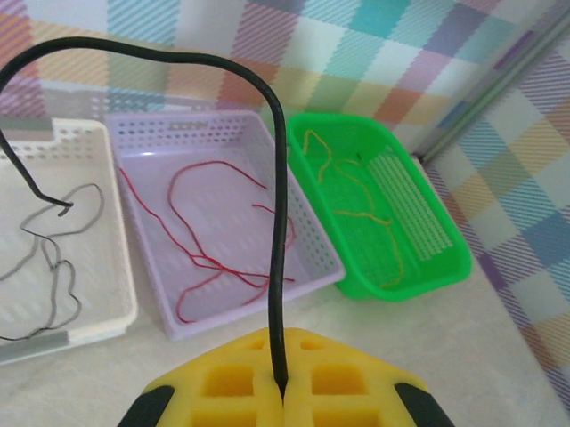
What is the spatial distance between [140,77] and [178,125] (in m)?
0.090

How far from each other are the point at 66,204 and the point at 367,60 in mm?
550

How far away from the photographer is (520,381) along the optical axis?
24.34 inches

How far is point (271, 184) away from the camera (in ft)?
2.032

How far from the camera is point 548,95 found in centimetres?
70.3

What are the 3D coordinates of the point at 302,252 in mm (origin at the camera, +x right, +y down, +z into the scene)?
(36, 61, 569)

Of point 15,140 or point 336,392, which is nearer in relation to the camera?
point 336,392

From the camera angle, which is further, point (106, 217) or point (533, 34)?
point (533, 34)

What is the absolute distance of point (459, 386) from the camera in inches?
22.17

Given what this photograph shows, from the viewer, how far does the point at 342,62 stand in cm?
62.2

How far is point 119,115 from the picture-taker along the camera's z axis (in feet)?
1.656

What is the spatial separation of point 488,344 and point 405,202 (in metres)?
0.303

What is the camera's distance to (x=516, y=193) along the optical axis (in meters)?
0.763

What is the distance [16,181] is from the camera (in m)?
0.473

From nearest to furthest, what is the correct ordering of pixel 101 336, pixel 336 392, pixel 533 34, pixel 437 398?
pixel 336 392, pixel 101 336, pixel 437 398, pixel 533 34

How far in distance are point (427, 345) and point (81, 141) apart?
629 millimetres

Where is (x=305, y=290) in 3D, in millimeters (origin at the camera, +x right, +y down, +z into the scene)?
(33, 99, 459)

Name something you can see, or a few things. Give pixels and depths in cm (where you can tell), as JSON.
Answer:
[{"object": "yellow-orange cable", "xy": [364, 214]}, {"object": "black cable", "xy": [279, 231]}, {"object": "green basket", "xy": [414, 213], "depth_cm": 68.5}, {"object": "purple basket", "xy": [187, 133], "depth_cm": 59.0}, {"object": "white basket", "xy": [101, 285], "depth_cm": 44.2}, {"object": "grey cable", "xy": [55, 267]}]
